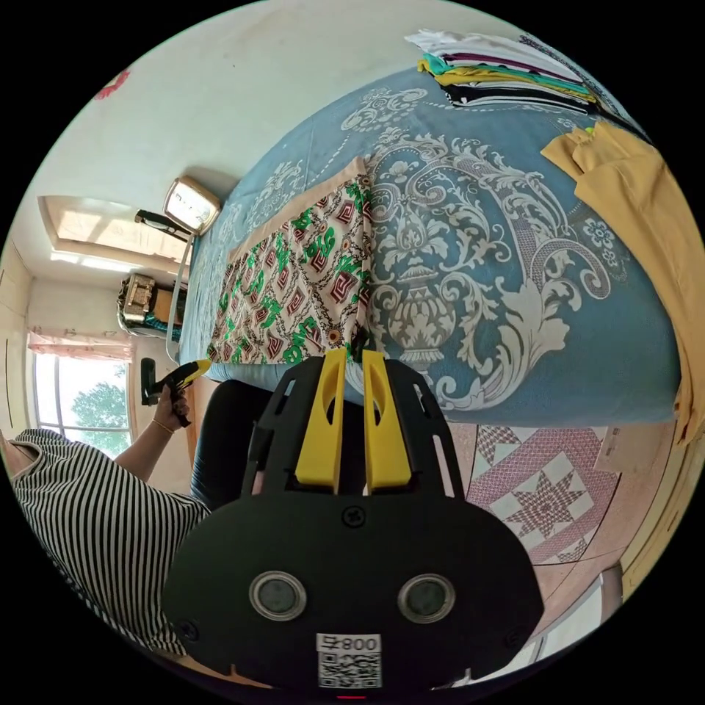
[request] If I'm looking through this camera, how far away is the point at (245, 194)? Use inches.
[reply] 32.3 in.
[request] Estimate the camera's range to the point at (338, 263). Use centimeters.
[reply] 34.8 cm.
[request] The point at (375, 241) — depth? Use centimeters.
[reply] 32.0 cm.
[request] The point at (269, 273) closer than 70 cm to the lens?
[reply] Yes.
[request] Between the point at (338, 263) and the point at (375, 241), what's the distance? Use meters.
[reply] 0.077 m.
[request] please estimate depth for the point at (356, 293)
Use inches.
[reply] 12.3 in.
